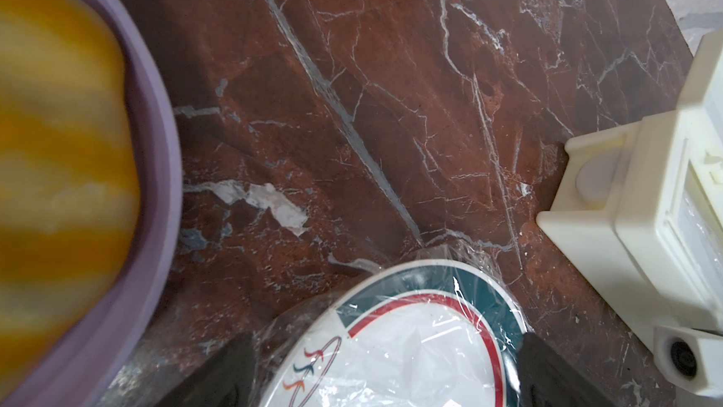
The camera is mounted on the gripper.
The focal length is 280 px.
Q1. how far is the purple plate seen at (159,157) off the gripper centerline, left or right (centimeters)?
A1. 7.7 cm to the left

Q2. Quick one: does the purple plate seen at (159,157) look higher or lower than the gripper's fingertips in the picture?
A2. higher

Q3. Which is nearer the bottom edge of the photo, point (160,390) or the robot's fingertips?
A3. point (160,390)

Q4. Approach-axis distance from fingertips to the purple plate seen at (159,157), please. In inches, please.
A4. 1.1 in

